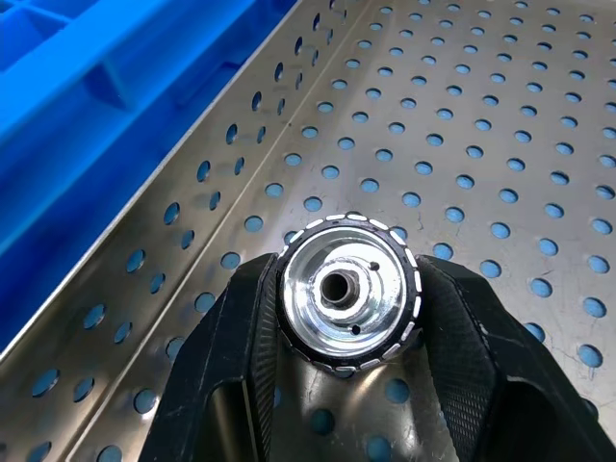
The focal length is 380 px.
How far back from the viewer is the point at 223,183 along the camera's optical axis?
0.376 feet

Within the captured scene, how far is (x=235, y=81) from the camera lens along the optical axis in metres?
0.102

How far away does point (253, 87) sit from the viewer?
112mm

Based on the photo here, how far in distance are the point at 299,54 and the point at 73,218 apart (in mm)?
91

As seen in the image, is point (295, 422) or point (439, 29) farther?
point (439, 29)

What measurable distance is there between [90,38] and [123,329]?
68 mm

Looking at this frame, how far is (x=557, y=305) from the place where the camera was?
11.1cm

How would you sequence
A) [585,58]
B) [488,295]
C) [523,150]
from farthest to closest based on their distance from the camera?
[585,58] > [523,150] > [488,295]

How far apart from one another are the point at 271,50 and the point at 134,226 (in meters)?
0.067

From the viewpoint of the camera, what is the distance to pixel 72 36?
0.262 ft

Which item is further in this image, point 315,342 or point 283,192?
point 283,192

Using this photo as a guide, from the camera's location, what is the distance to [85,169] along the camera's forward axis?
8.7 centimetres

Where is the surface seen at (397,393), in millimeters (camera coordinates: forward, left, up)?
(97, -24, -41)

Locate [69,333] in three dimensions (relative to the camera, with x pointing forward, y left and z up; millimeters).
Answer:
(81, 50, -21)

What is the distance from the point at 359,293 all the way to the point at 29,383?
7.4 centimetres

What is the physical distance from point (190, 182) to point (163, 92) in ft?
0.083

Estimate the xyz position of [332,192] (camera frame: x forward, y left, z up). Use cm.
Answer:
(13.0, -1.0, 1.4)

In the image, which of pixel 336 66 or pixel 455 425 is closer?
pixel 455 425

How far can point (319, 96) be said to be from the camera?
6.04 inches

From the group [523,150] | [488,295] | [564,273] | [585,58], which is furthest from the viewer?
[585,58]

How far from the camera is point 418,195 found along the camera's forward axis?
13.0 cm

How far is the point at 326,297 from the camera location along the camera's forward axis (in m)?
0.099

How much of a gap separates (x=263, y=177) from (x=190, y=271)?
41mm
